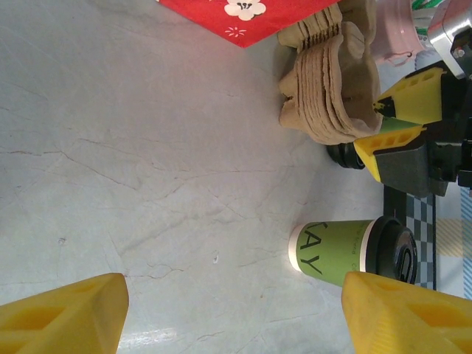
<question>In a list sorted by decreasing x-coordinate, would an object exactly at the image centre come before or after the black lid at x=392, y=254?</question>
<answer>after</answer>
<question>Which way should the camera turn, right or left, for the black lid to leave the frame before whatever is at the centre of the current view does?</question>
<answer>left</answer>
<question>To centre the olive-green paper coffee cup in the shot, which way should the camera pan, left or right?</question>
<answer>right</answer>
<question>During a right-to-left gripper sweep in the camera's view, is the olive-green paper coffee cup reached after or before the gripper's present spot?</question>
<answer>before</answer>
